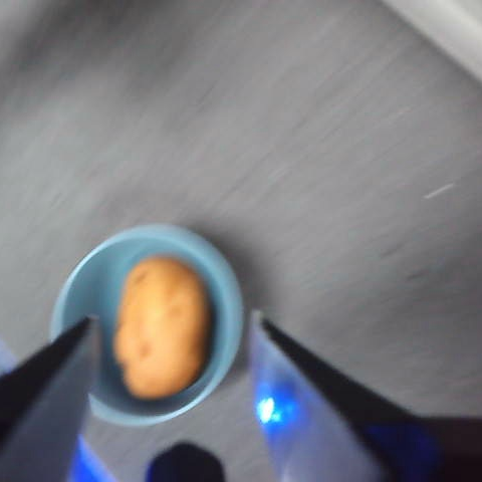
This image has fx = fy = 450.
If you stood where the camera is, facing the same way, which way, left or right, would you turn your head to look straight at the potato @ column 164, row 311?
left
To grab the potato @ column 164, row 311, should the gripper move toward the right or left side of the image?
left
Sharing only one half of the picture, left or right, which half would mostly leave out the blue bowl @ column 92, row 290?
right
